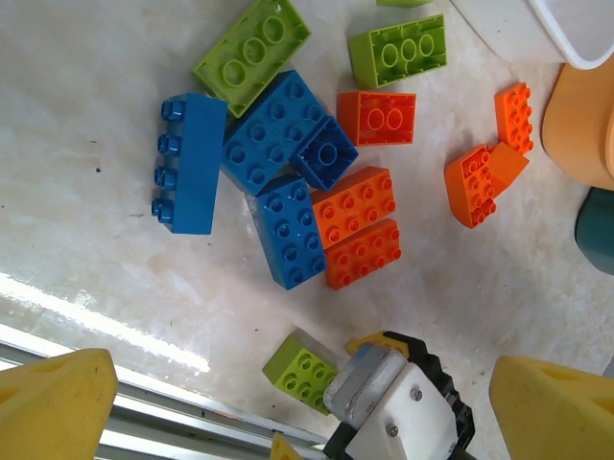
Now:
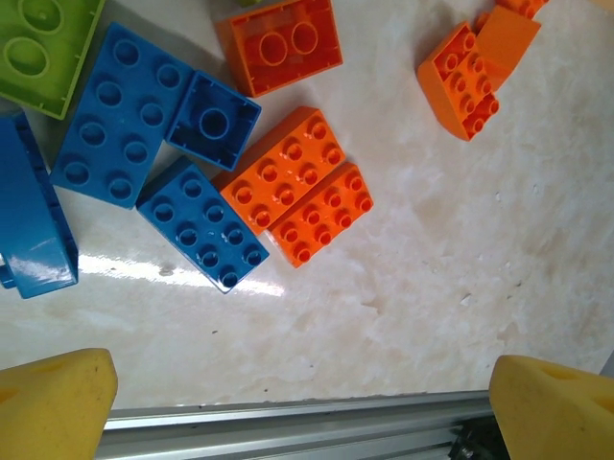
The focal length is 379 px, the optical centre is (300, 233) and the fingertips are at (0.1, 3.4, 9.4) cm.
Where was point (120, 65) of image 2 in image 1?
[290, 96]
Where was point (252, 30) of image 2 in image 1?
[366, 104]
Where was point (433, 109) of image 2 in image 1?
[449, 200]
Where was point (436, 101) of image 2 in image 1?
[453, 194]
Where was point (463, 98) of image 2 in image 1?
[475, 195]
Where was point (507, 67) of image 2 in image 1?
[505, 183]
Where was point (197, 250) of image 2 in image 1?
[284, 244]
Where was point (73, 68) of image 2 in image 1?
[257, 89]
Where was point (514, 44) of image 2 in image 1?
[512, 168]
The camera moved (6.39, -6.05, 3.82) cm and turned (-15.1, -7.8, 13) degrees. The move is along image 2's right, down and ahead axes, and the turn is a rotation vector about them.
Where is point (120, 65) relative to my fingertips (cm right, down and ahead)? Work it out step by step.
Same point in image 1: (290, 96)
Lens distortion: small
Corrected for the turn = (290, 96) rotated by (15.1, 7.8, -13) degrees = (296, -31)
Parallax in x = 296 - 120 = 176 px
Pixels from centre = 296 - 300 = -4 px
Depth = (focal length * move right - pixels from centre * move ahead) / parallax = (379 * 6.39 - (-4) * 3.82) / 176 = (2421.81 - (-15.28)) / 176 = 2437.09 / 176 = 13.8 cm
Right of the camera = (x - centre x) * depth / focal length = (120 - 300) * 13.8 / 379 = -6.6 cm
Down from the camera = (y - centre y) * depth / focal length = (65 - 233) * 13.8 / 379 = -6.1 cm
From the fingertips = (right, down, depth) - fingertips = (-6.6, -6.1, 13.8) - (0.1, 3.4, 9.4) = (-6.7, -9.5, 4.4) cm
Would closing now pinch that exact spot? no
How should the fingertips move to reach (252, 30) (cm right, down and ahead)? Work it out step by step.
Same point in image 1: (366, 104)
Lens distortion: small
Corrected for the turn = (366, 104) rotated by (15.1, 7.8, -13) degrees = (385, -49)
Parallax in x = 385 - 252 = 133 px
Pixels from centre = 385 - 300 = 85 px
Depth = (focal length * move right - pixels from centre * move ahead) / parallax = (379 * 6.39 - 85 * 3.82) / 133 = (2421.81 - 324.7) / 133 = 2097.11 / 133 = 15.8 cm
Right of the camera = (x - centre x) * depth / focal length = (252 - 300) * 15.8 / 379 = -2.0 cm
Down from the camera = (y - centre y) * depth / focal length = (30 - 233) * 15.8 / 379 = -8.5 cm
From the fingertips = (right, down, depth) - fingertips = (-2.0, -8.5, 15.8) - (0.1, 3.4, 9.4) = (-2.1, -11.9, 6.4) cm
Would closing now pinch that exact spot? no
